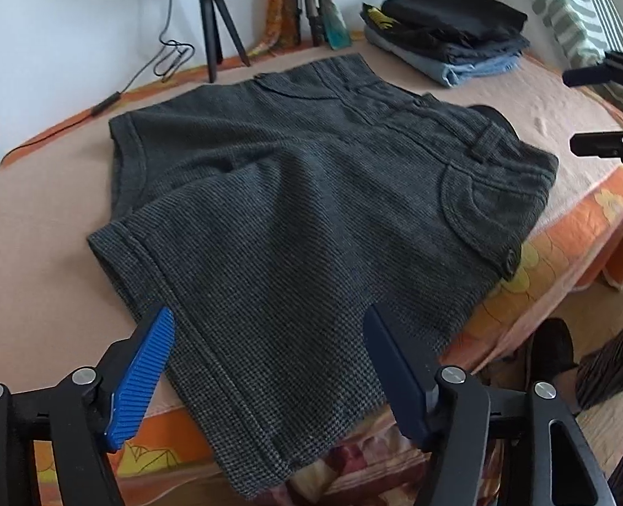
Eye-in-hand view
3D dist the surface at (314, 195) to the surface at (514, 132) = 24 cm.
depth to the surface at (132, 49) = 48 cm.
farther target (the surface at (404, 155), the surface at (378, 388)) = The surface at (404, 155).
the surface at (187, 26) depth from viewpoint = 50 cm.
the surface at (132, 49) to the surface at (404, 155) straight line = 54 cm.
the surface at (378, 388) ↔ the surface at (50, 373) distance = 25 cm.
